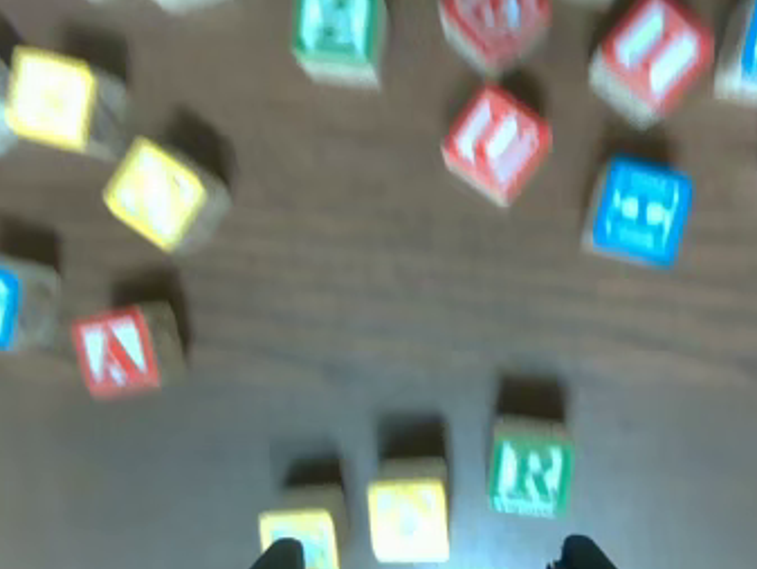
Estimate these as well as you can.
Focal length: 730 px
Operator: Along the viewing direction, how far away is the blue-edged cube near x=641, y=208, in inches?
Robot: Maybe 10.4 inches.
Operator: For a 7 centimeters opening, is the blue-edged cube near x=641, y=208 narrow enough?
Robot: Yes.
